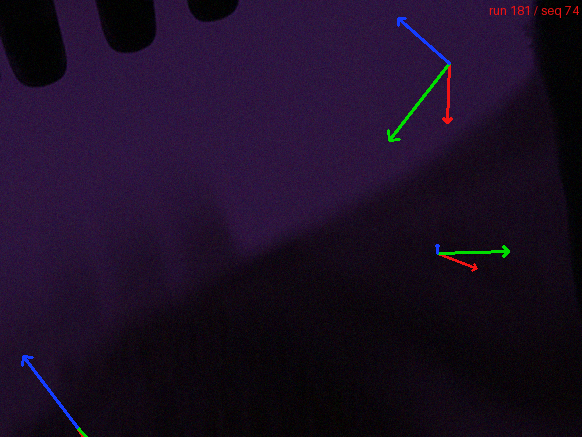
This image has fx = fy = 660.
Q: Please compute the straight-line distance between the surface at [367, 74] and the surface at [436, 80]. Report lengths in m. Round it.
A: 0.04 metres
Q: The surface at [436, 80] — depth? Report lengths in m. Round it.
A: 0.32 metres
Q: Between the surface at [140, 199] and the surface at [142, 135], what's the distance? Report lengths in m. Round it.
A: 0.06 metres
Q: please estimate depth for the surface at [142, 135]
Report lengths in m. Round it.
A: 0.34 metres
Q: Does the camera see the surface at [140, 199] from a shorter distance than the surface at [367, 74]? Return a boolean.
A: true
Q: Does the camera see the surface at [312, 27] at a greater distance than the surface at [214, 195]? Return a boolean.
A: true
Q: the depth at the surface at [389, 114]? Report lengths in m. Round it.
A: 0.31 metres
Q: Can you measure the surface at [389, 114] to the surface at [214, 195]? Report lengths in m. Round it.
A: 0.09 metres
